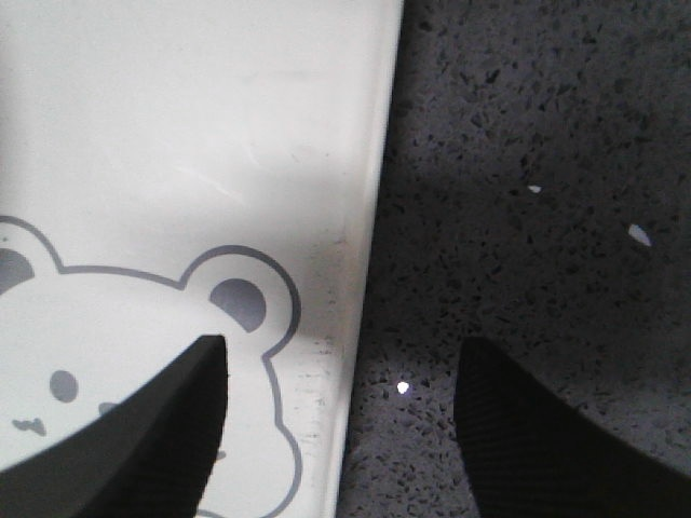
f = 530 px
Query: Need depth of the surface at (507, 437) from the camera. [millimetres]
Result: 90
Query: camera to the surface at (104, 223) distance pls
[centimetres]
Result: 15.7
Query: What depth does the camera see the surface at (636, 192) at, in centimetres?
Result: 14.0
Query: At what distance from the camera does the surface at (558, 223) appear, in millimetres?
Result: 144
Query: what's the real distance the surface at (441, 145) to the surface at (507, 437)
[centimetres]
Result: 7.9
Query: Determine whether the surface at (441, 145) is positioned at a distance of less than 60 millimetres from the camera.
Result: No.
